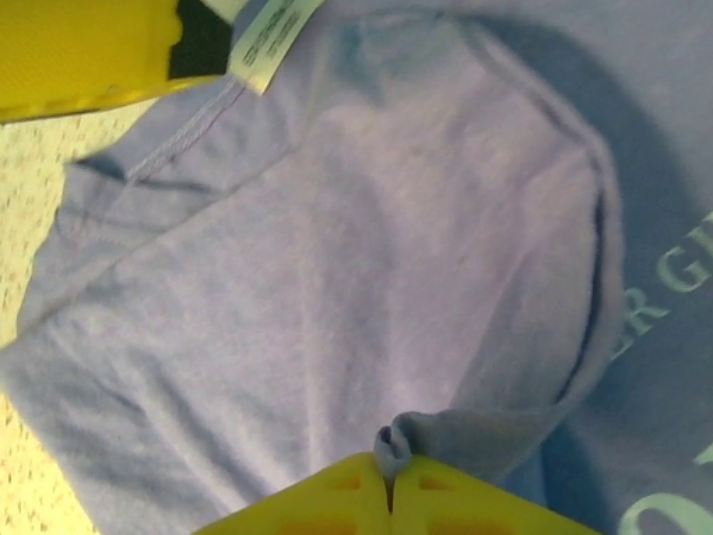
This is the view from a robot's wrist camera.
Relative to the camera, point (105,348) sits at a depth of 20 cm.
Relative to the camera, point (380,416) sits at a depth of 15 cm.
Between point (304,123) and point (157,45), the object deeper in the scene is point (304,123).
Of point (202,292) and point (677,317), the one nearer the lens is point (677,317).
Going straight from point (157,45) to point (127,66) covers 1 cm.
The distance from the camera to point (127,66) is 13 cm.
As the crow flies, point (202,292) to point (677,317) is 14 cm.
